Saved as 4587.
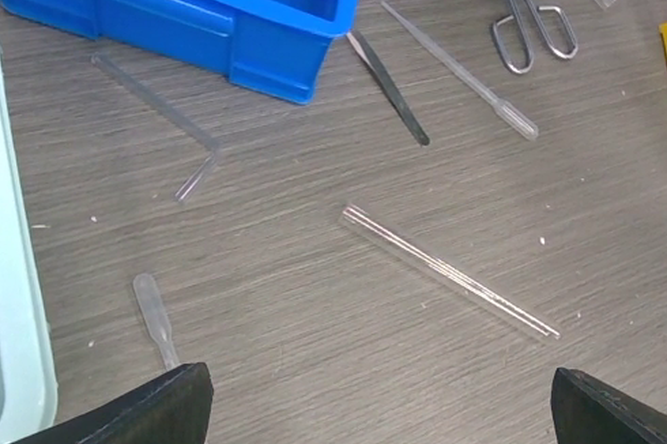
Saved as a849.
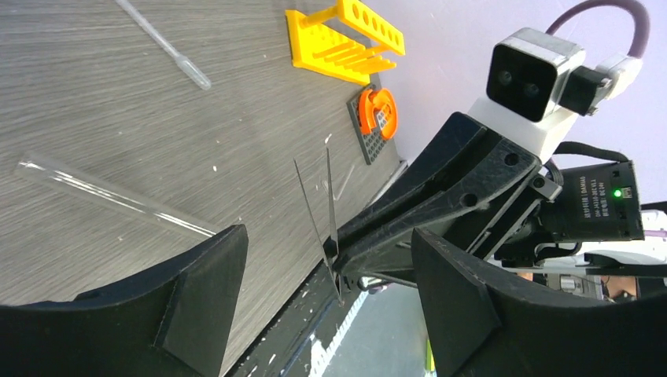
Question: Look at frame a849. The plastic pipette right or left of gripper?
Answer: left

